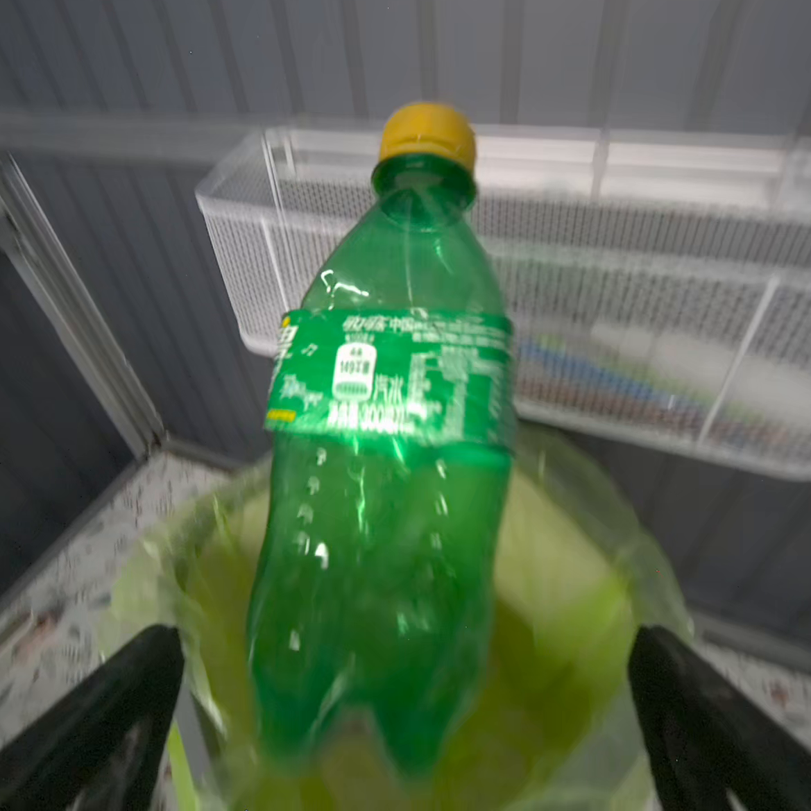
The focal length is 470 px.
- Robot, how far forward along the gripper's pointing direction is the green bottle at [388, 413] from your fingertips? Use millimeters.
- approximately 48 millimeters
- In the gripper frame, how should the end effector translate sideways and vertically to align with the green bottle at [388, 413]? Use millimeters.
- 4 millimeters to the left, then 24 millimeters up
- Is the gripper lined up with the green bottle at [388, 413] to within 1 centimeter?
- no
